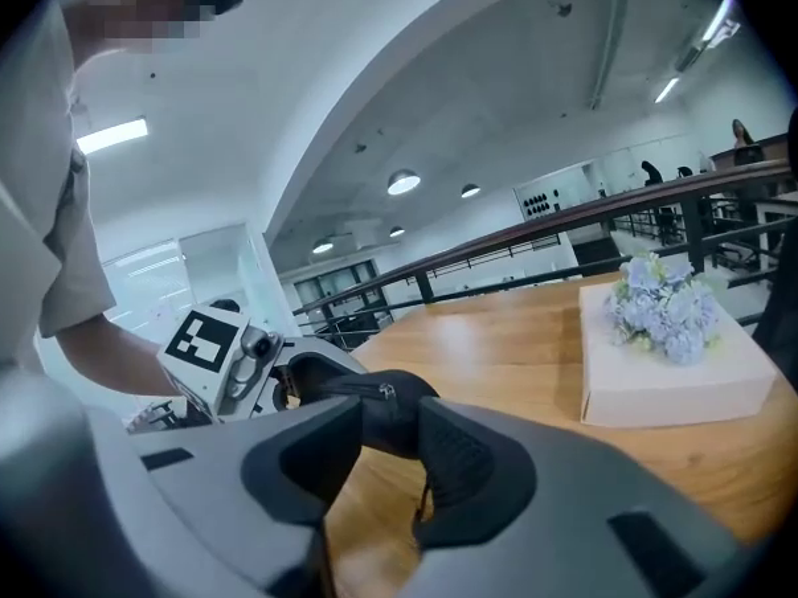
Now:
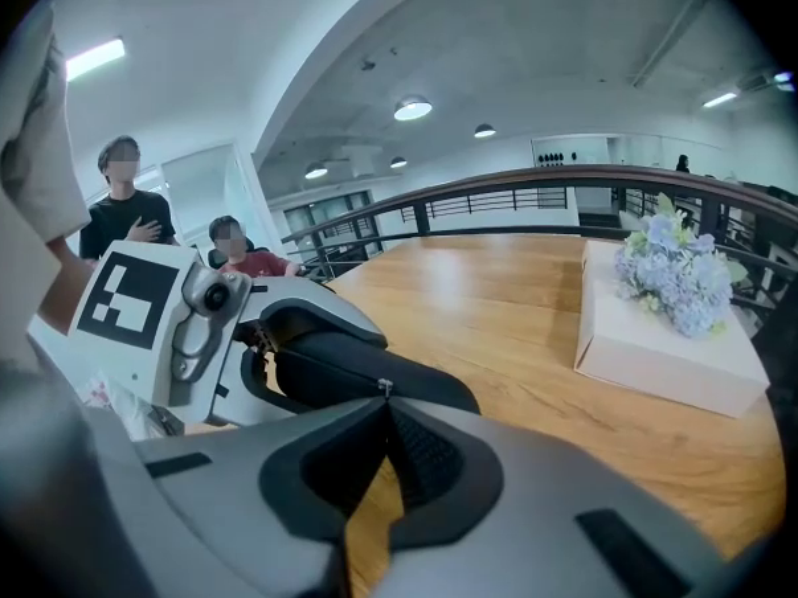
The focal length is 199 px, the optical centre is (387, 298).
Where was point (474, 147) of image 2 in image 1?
[463, 206]
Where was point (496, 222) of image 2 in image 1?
[496, 278]
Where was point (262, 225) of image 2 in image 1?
[274, 298]
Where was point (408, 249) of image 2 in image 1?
[416, 318]
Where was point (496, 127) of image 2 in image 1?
[480, 185]
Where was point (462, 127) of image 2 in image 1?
[449, 190]
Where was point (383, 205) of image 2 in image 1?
[388, 277]
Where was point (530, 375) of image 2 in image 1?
hidden
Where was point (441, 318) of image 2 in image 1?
[454, 390]
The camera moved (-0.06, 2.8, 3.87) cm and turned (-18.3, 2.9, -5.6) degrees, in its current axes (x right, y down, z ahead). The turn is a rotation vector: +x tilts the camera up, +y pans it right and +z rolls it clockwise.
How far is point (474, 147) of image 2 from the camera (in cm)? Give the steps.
In image 1: (463, 206)
Lens distortion: too large to triangulate
Depth ≈ 428.6 cm
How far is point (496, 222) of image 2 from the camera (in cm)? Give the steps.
In image 1: (496, 278)
Lens distortion: too large to triangulate
Depth ≈ 492.7 cm
